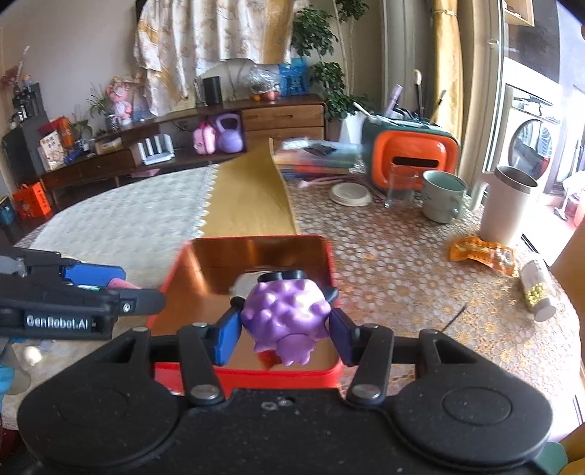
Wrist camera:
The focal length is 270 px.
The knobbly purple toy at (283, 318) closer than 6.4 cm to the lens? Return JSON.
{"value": false}
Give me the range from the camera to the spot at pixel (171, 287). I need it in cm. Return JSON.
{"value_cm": 28.6}
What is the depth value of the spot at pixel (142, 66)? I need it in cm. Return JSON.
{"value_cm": 141.9}
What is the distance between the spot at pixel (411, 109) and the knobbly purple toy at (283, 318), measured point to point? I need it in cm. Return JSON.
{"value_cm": 171.1}
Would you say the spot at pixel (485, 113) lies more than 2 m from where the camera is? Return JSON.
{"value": false}
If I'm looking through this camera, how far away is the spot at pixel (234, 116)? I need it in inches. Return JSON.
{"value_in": 63.9}
